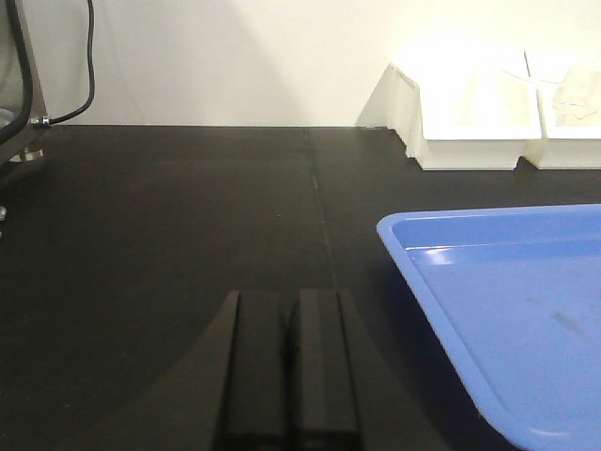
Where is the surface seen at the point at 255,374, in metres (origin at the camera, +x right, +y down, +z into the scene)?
(-0.006, 0.030, 0.084)

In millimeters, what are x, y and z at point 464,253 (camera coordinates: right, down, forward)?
(171, 46, 456)

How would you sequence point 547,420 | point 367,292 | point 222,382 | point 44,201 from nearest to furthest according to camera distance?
point 222,382, point 547,420, point 367,292, point 44,201

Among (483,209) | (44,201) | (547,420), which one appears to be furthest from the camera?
(44,201)

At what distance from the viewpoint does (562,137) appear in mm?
611

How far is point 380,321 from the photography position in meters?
0.371

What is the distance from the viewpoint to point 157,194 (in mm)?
567

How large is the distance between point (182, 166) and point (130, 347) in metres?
0.342

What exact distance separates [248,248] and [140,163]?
271mm

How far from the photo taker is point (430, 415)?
0.295m

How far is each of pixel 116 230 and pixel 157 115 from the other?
0.353 metres

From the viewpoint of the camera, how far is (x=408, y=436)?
0.068 metres

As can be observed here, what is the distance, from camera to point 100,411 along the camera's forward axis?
29.5 centimetres

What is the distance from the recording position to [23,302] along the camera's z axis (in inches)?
15.18

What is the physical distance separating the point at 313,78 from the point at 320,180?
0.244 metres

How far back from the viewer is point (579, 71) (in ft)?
2.485

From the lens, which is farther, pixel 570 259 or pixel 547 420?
pixel 570 259

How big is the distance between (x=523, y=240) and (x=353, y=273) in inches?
7.15

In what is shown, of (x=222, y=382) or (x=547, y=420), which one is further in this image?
(x=547, y=420)

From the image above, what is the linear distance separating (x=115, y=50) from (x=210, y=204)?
360 mm

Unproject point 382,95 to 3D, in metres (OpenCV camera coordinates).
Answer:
(0.161, -0.188, 0.801)

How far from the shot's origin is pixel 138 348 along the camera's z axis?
1.123 ft

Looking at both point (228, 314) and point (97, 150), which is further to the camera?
point (97, 150)
